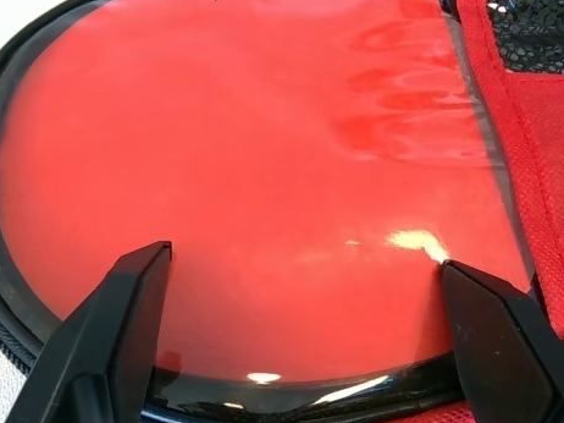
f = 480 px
Query: Which one is more distant from the lens: the point at (115, 218) or the point at (379, 31)?
Result: the point at (379, 31)
Query: I need to know which is nearer the camera, the point at (393, 355) or the point at (388, 59).
Result: the point at (393, 355)
Query: What is the distance between the camera and the point at (487, 281)?
Result: 10.4cm
